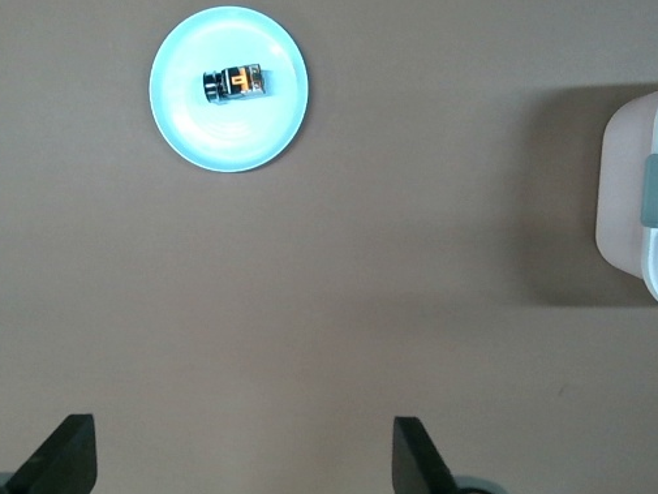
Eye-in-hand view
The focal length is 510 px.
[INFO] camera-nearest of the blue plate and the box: the box
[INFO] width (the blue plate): 19 centimeters
